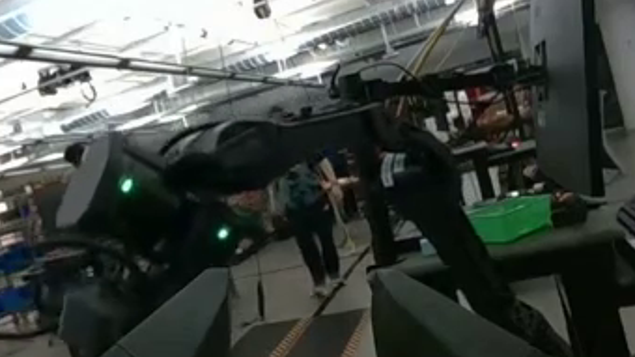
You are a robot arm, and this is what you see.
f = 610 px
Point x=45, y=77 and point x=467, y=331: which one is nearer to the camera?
Point x=467, y=331.

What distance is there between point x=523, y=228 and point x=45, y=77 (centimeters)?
453.3 cm.

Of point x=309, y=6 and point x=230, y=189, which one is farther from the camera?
Point x=309, y=6.

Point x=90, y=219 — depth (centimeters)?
38.3 cm.

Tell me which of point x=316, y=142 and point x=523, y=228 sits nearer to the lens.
Point x=316, y=142.

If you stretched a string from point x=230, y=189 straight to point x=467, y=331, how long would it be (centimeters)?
39.0 cm.

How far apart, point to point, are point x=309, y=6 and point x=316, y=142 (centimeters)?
470.1 cm.

